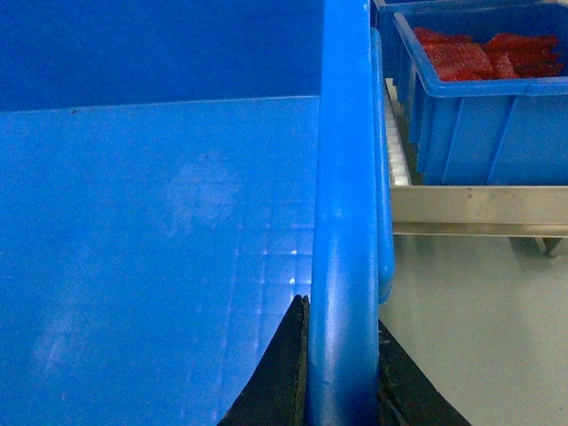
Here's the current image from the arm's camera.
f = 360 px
For the log: distance between the blue bin at [479, 124] and the spot at pixel [193, 223] (m)? Answer in JSON. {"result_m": 0.408}
What is the distance between the spot at pixel [130, 122] and the spot at pixel [224, 112], measured point to point (m)? Answer in JSON. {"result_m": 0.089}
Does the spot at pixel [193, 223] appear closer to the camera than the blue bin at [479, 124] in this picture? Answer in JSON. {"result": true}
Give the depth of the spot at pixel [224, 112] relative to the camera. Answer in m. Answer in JSON. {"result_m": 0.311}
Quick one: depth of the spot at pixel [526, 193] (m)? Answer in JSON. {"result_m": 0.536}
Please tell me the depth of the spot at pixel [106, 405] as seen from the camera. Answer in m. Answer in JSON. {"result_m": 0.224}
What's the camera depth reading for the spot at pixel [36, 368] (m)? Answer in JSON. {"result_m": 0.245}
camera to the spot at pixel [121, 282] distance pls
Answer in m. Answer in JSON. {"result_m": 0.257}
